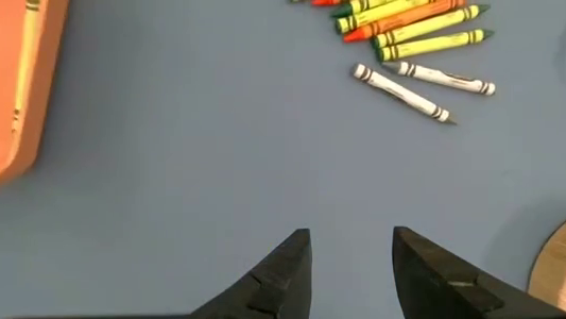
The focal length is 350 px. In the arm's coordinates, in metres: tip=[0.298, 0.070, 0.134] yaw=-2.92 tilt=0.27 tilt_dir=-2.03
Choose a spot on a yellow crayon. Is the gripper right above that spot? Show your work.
Yellow crayon: pixel (468, 37)
Spot straight below the gripper: (300, 186)
Gap right in the image: about 0.121 m
Gap up in the image: about 0.105 m
Image right, in the arm's axes = (cos(yaw), sin(yaw)) = (cos(-2.92), sin(-2.92)) = (-0.976, -0.220)
Image up, in the arm's axes = (-sin(yaw), cos(yaw)) = (0.220, -0.976)
Move = gap right * image right + gap up * image up = 0.121 * (-0.976, -0.220) + 0.105 * (0.220, -0.976) = (-0.095, -0.129) m
Goal = tip + move = (0.298, 0.070) + (-0.095, -0.129) = (0.203, -0.059) m
Length of the move = sqrt((-0.095)^2 + (-0.129)^2) = 0.160 m
Lined up (within 0.02 m)? 0.160 >= 0.02, so no
